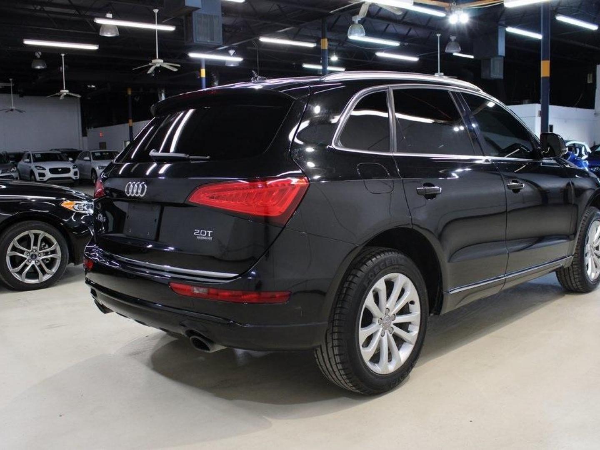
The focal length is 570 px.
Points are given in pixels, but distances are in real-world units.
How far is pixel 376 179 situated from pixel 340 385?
3.25 ft

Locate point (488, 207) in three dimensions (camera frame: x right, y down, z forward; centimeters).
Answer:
(110, -10, 328)

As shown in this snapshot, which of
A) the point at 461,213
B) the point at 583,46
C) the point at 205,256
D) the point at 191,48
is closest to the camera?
the point at 205,256

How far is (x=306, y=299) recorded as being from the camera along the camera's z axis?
2394 mm

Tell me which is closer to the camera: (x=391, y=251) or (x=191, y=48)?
(x=391, y=251)

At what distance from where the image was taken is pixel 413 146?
118 inches

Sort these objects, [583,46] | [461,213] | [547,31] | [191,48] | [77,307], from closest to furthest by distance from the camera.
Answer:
[461,213] < [77,307] < [547,31] < [191,48] < [583,46]

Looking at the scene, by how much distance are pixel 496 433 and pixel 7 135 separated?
1405 inches

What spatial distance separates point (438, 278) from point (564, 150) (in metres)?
1.65

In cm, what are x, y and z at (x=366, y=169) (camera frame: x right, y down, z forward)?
(31, -26, 264)

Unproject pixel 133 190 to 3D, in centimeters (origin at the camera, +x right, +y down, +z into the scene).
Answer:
(-80, -17, 276)

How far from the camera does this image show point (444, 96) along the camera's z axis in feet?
11.0

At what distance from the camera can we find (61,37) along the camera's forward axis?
20634 millimetres

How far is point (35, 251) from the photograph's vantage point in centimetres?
519

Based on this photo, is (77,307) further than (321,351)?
Yes

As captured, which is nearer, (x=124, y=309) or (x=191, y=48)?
(x=124, y=309)

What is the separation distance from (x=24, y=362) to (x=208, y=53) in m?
18.0

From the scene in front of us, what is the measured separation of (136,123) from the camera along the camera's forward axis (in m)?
30.1

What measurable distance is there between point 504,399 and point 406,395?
46 cm

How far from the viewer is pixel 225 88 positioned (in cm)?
286

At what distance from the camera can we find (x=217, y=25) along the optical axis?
14362mm

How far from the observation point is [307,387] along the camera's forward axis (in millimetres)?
2924

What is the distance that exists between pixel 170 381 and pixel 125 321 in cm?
122
